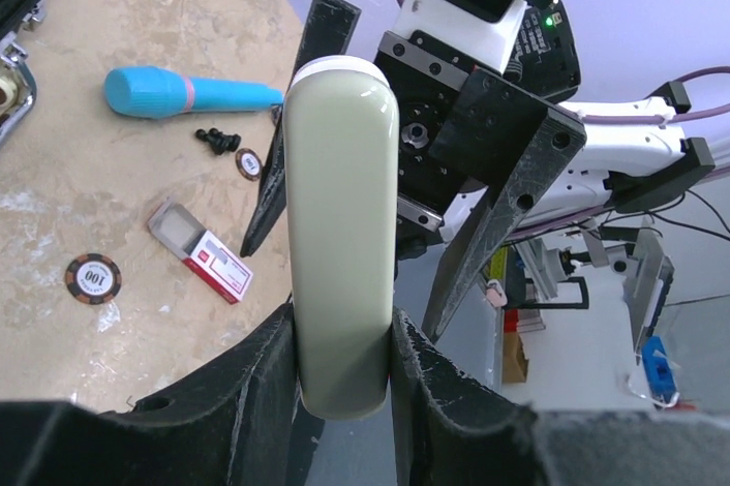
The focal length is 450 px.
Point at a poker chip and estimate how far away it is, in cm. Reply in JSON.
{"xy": [94, 279], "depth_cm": 33.7}
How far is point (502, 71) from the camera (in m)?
0.219
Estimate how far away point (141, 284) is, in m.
0.370
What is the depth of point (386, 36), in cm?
21.5
